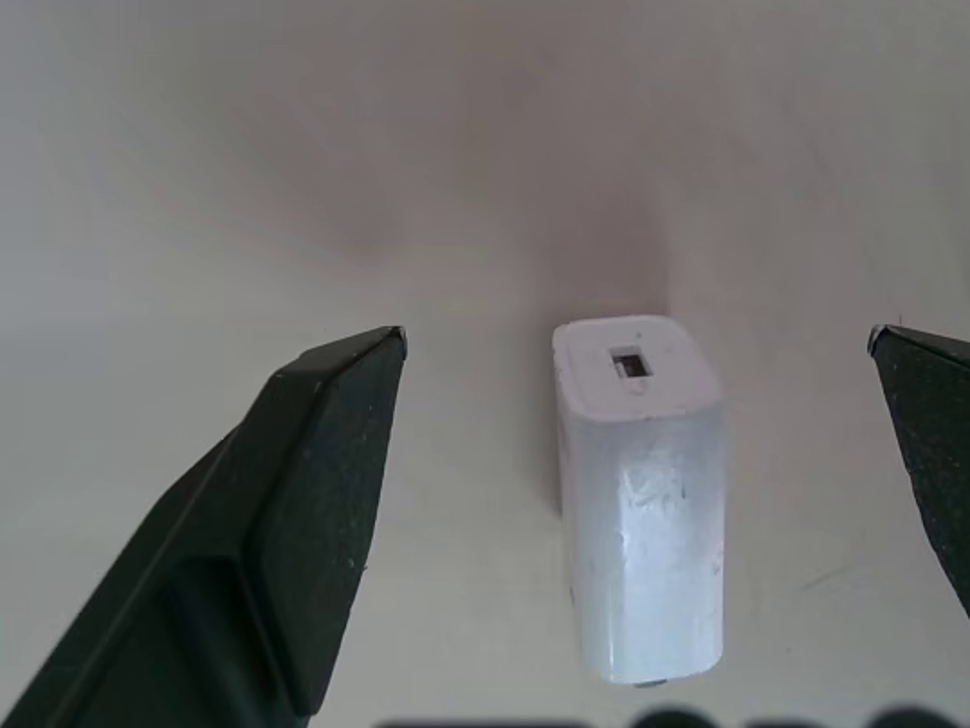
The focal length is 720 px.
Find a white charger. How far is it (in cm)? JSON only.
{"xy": [639, 516], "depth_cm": 10.7}
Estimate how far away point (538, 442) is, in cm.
13.6
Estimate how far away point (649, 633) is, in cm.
11.5
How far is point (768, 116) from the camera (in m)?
0.12
